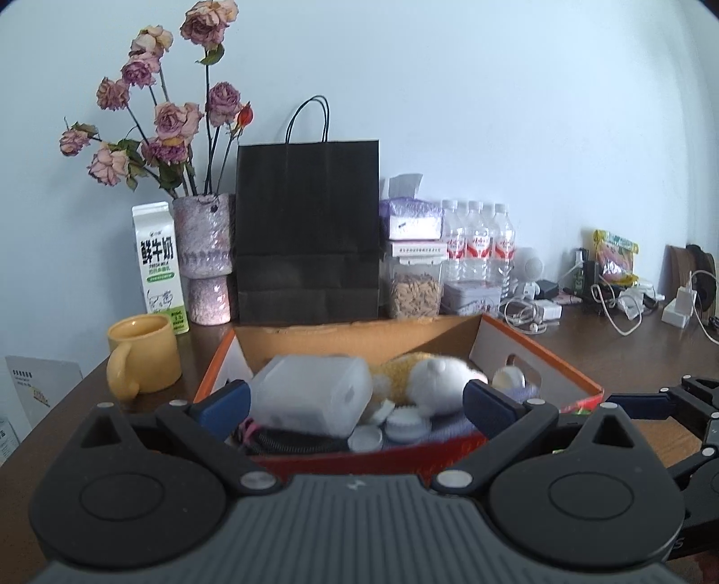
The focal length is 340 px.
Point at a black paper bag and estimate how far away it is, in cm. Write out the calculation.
Pixel: (308, 234)
Opposite edges: (236, 210), (378, 209)
Span in the image = √((378 - 236)² + (210 - 209)²) = 142 px
Physical span ≈ 24.6 cm
Distance = focal length · physical span / span in the image = 340 · 24.6 / 142 = 58.9 cm
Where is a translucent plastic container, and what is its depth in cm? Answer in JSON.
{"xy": [310, 395], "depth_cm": 23.1}
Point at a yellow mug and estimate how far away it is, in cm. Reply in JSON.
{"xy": [144, 355], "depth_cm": 33.6}
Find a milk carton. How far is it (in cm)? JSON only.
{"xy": [159, 270], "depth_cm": 49.8}
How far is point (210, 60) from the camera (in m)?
0.342
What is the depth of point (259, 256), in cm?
56.9
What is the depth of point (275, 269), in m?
0.576
